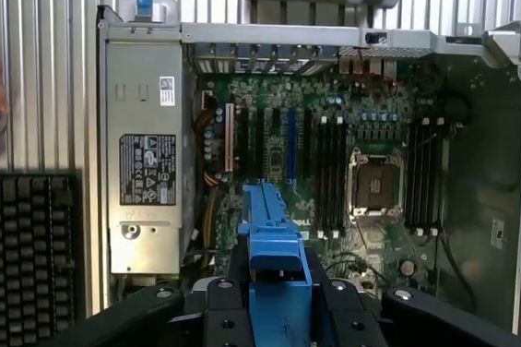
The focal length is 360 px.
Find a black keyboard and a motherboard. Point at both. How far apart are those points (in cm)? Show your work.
Black keyboard: at (29, 240), depth ≈ 45.8 cm
Motherboard: at (347, 141), depth ≈ 48.4 cm
Offset across the image ≈ 43.0 cm
Depth offset = 48.4 − 45.8 = 2.6 cm
Distance = √(offset across the image² + depth offset²) = √(43.0² + 2.6²) = 43.1 cm
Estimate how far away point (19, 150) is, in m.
0.484
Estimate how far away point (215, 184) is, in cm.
44.0
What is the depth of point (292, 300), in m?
0.116
